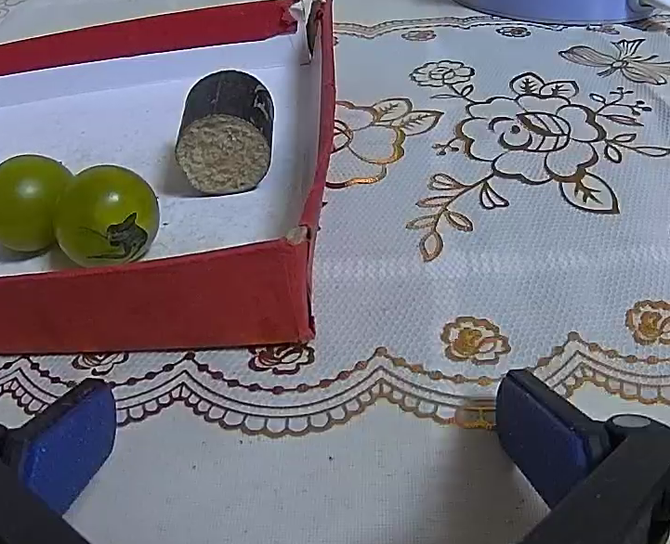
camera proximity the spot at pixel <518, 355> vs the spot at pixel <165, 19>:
spot at pixel <518, 355>
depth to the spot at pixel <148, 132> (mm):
288
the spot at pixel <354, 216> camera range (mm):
233
